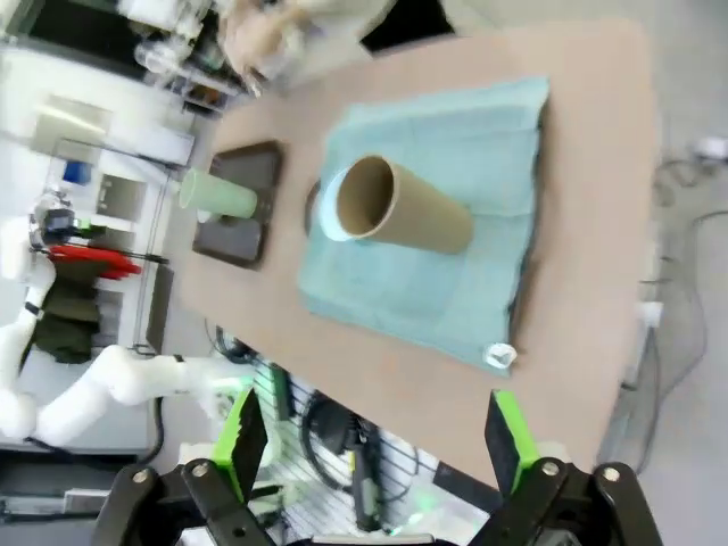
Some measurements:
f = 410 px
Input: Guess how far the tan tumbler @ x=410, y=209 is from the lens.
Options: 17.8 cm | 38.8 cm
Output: 38.8 cm
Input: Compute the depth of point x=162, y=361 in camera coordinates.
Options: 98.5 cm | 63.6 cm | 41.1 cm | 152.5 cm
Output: 98.5 cm
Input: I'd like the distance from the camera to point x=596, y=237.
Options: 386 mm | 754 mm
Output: 386 mm
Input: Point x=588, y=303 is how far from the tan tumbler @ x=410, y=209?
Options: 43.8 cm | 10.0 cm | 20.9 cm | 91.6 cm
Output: 20.9 cm
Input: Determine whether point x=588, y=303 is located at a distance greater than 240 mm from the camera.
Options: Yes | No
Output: Yes
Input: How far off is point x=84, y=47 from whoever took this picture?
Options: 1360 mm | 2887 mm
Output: 2887 mm
